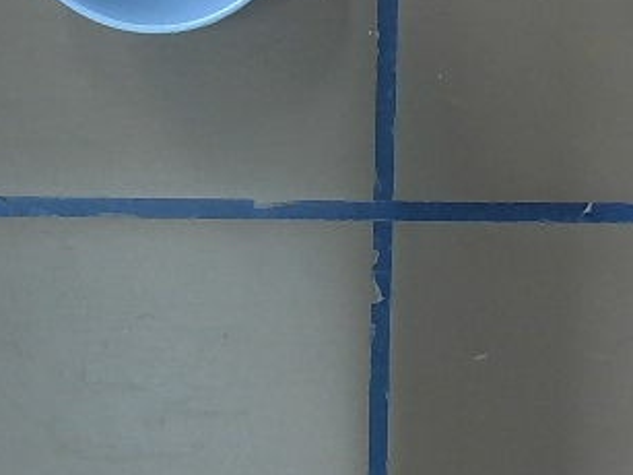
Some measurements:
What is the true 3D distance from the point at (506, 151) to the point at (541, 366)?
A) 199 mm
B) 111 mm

B

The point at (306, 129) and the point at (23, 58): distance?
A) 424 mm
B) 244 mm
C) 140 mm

C

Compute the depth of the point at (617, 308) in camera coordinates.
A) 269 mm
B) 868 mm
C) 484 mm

C

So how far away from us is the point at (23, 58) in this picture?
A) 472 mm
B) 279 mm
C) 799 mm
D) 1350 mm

A

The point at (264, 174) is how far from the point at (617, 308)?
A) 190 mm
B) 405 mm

A

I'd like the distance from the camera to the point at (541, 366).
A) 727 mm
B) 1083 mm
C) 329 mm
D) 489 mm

D

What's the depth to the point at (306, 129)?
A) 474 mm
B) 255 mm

A

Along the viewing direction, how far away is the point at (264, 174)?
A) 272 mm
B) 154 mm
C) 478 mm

C

